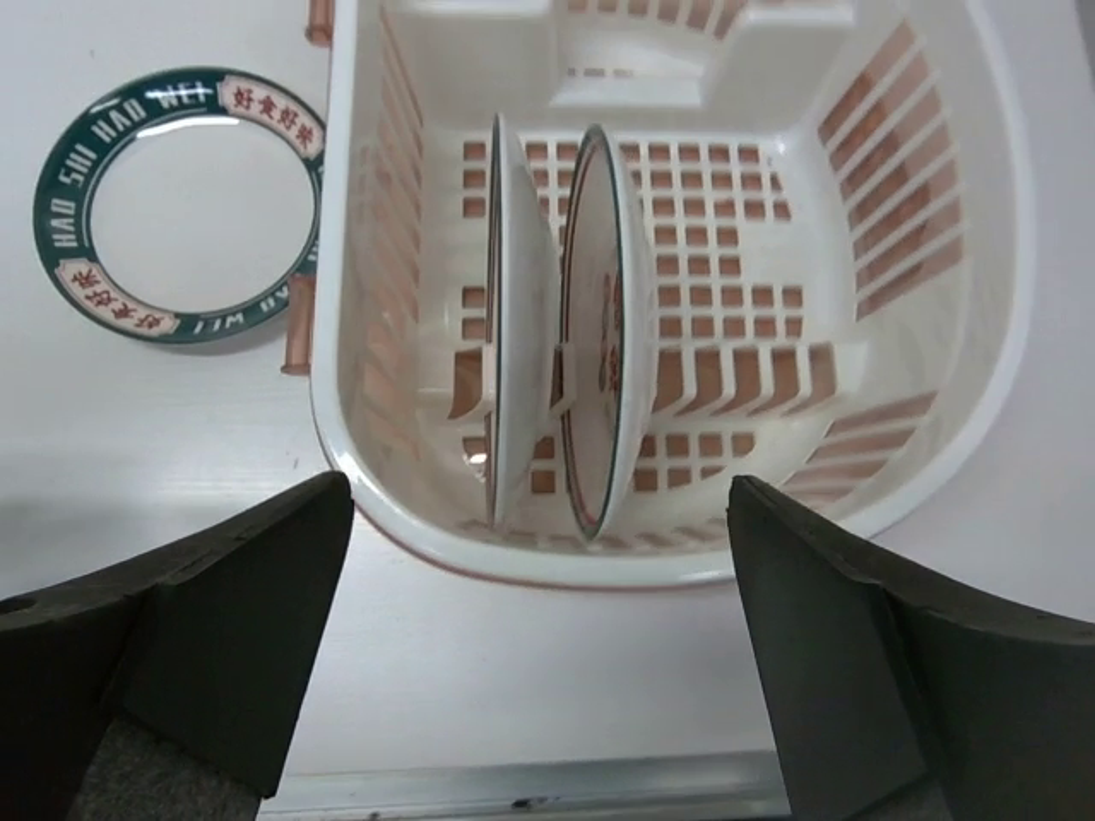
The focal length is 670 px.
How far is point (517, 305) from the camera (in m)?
0.245
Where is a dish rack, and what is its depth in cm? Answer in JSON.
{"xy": [823, 149], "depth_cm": 46.3}
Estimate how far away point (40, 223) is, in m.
0.428
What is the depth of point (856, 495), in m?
0.302
